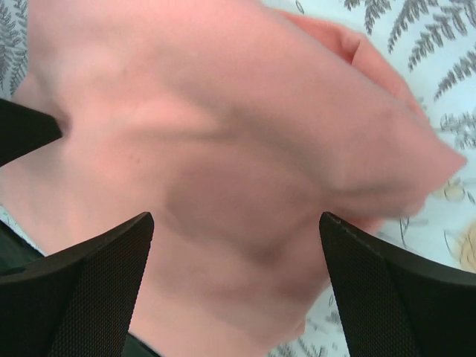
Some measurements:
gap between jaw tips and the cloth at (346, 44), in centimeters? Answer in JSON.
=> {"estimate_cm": 9.8}
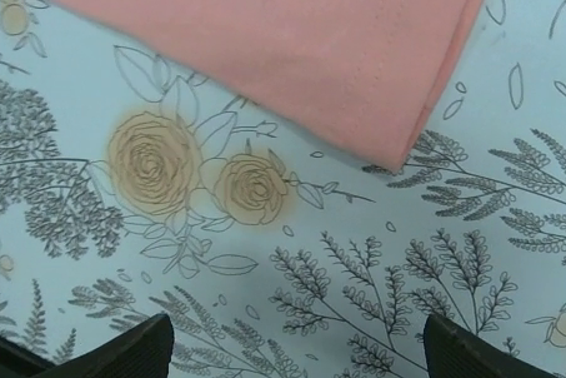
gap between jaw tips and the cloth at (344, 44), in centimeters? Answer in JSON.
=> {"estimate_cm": 9.2}
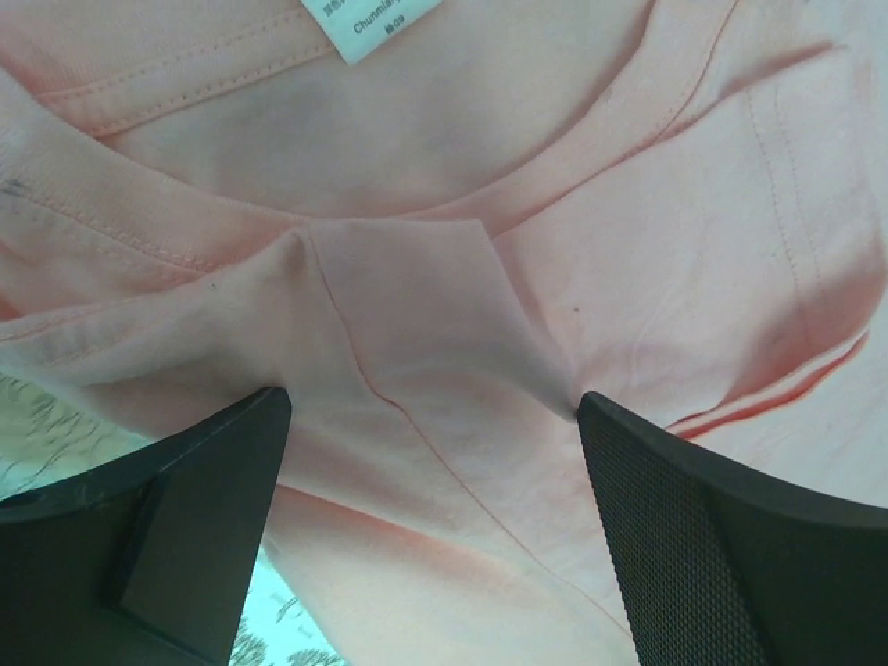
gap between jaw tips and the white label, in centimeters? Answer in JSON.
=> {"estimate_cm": 9.4}
